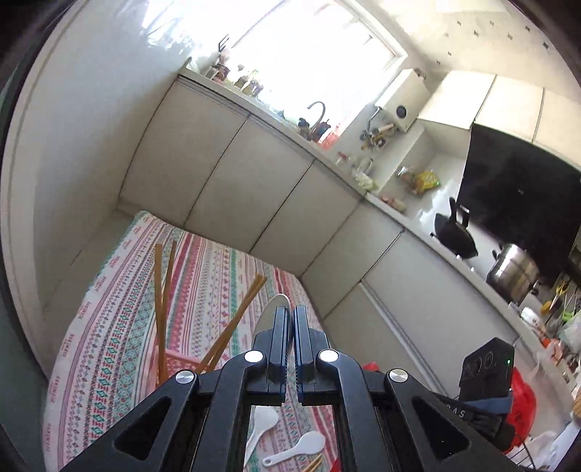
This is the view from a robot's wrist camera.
pixel column 331, row 360 further from lens than pixel column 128, row 342 Answer: no
pixel column 246, row 113 further from lens than pixel column 374, row 128 Answer: no
pixel column 392, row 89 further from lens than pixel column 320, row 169 Answer: yes
